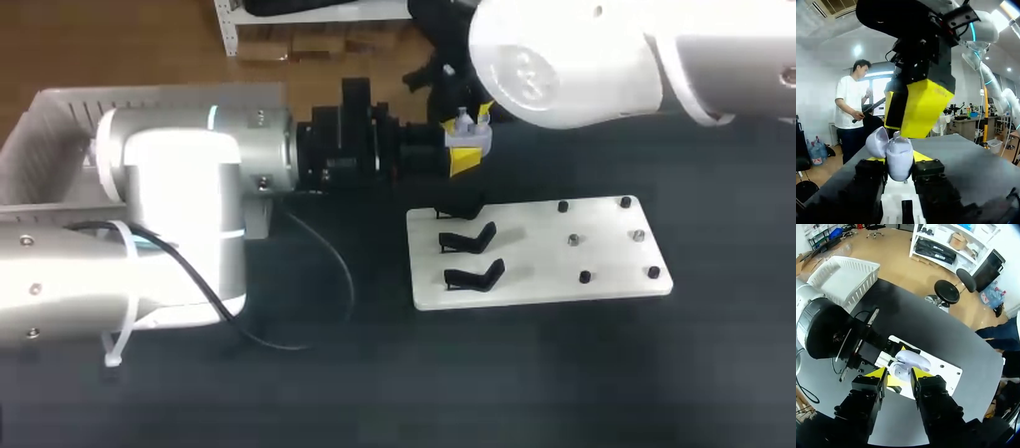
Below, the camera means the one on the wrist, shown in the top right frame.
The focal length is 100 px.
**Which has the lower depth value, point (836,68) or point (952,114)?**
point (952,114)

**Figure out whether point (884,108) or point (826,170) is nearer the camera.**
point (826,170)

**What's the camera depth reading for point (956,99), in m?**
2.77

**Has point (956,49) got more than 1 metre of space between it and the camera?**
Yes.

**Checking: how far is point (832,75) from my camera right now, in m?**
2.22

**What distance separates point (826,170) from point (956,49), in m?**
4.24

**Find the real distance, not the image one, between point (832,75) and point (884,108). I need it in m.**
2.02

